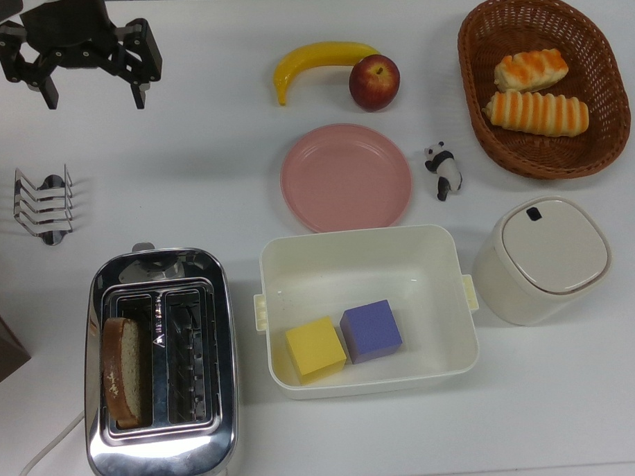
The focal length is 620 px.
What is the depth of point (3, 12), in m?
0.482
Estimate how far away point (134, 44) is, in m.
0.586
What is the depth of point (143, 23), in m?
0.591
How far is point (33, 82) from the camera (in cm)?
62.4
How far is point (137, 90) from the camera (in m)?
0.642
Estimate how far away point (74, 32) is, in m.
0.543
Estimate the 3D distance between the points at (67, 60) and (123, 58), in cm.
5.2
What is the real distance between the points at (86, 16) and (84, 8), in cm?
0.8
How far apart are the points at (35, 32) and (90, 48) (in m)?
0.055
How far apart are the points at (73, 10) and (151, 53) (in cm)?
9.6
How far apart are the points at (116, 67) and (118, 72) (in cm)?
0.6
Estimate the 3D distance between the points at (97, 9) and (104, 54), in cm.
5.6
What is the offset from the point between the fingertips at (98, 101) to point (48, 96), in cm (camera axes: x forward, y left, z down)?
-2.4, 4.4, 0.0
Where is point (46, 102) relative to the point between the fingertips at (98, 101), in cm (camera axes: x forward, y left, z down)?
-1.7, 4.9, 0.4
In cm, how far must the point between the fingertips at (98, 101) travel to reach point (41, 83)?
6.0
